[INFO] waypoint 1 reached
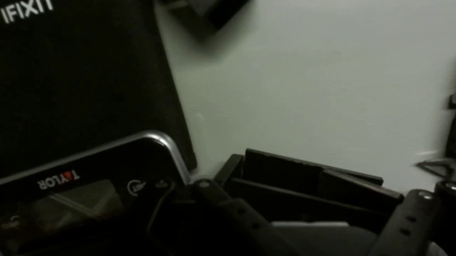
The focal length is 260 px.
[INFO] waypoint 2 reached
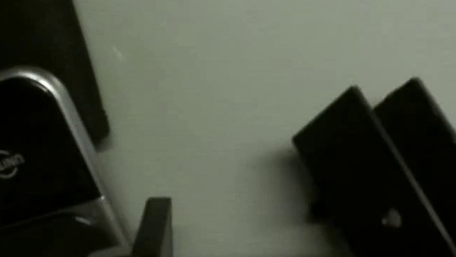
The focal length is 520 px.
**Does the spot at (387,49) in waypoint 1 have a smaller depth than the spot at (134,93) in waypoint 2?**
Yes

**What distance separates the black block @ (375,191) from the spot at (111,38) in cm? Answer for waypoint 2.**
11 cm

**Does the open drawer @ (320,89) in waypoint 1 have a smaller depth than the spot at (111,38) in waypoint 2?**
Yes

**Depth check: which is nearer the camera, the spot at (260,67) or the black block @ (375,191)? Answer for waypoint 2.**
The black block @ (375,191)

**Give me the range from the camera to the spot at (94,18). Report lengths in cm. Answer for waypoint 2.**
19 cm

